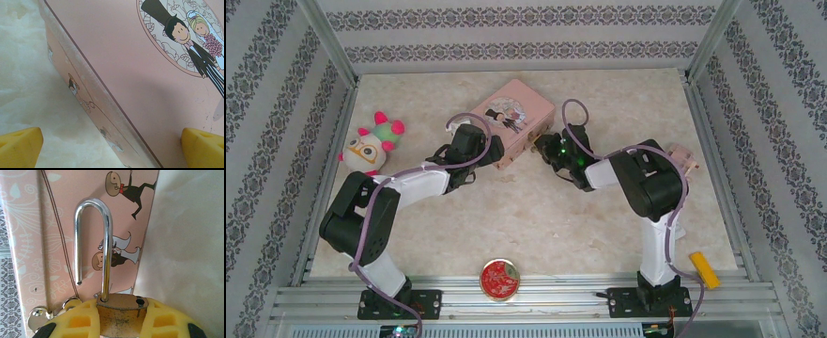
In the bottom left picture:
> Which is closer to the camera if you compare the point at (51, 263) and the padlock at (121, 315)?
The padlock at (121, 315).
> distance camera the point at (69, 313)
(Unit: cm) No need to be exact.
7 cm.
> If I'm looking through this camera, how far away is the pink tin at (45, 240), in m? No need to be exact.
0.09 m.
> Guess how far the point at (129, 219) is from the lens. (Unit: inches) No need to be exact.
4 in.
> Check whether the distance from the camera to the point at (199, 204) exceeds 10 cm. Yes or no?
No.
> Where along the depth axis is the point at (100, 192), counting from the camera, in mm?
90 mm.
